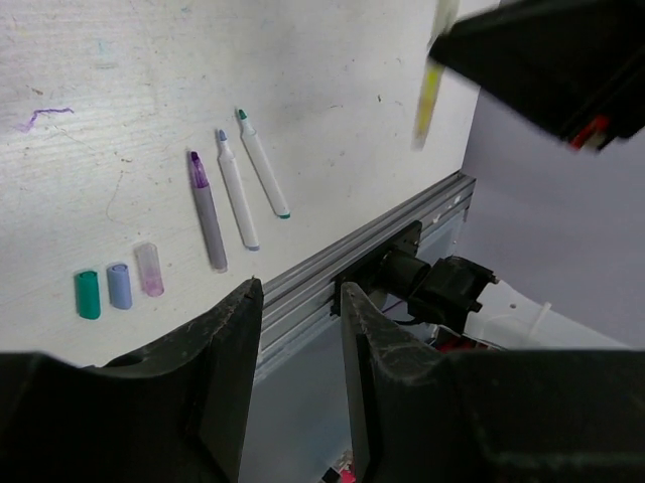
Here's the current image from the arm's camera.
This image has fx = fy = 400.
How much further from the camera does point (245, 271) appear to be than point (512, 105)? 6.2 inches more distance.
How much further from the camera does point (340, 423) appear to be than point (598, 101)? 21.3 inches more distance.
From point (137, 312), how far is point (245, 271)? I'd say 4.0 inches.
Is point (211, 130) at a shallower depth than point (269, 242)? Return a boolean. true
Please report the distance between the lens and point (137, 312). Point (137, 312) sits about 11.5 inches away.
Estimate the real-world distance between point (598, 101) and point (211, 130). Around 8.9 inches, point to point.
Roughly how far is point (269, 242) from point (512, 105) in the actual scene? I'd say 9.2 inches.
